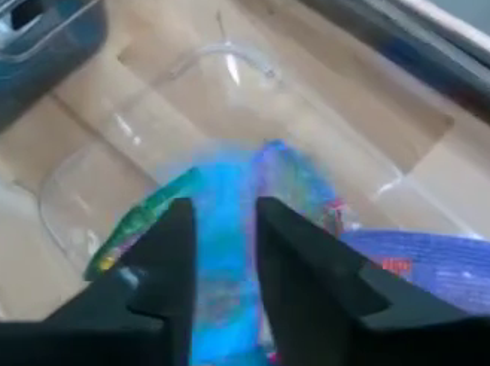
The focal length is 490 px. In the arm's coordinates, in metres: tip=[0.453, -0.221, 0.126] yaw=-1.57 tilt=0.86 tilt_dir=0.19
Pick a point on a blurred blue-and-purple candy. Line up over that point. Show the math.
Blurred blue-and-purple candy: at (230, 247)
Going straight down, the gripper lands at: (271, 305)
Error right in the image ≈ -0.015 m
Error up in the image ≈ 0.021 m
Image right, in the arm's axes = (cos(yaw), sin(yaw)) = (cos(-1.57), sin(-1.57)) = (0.001, -1.000)
Image up, in the arm's axes = (-sin(yaw), cos(yaw)) = (1.000, 0.001)
Move = error right × image right + error up × image up = -0.015 × (0.001, -1.000) + 0.021 × (1.000, 0.001) = (0.021, 0.015) m
New position = tip + move = (0.453, -0.221) + (0.021, 0.015) = (0.474, -0.206) m
Distance to move = √(0.021² + 0.015²) = 0.026 m
Lined up before the move (within 0.02 m)? 0.026 ≥ 0.02, so no
